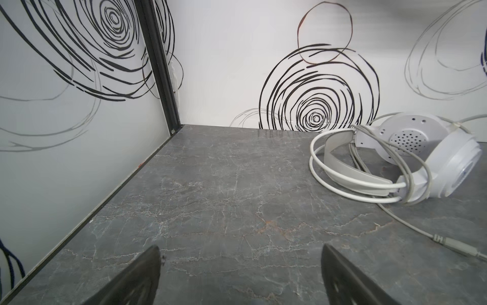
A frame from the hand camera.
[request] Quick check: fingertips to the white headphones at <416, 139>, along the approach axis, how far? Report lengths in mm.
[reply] around 213 mm
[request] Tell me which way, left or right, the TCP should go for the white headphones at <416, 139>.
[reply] right
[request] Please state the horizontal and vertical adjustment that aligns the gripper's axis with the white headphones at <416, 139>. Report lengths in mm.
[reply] right by 311 mm; down by 22 mm
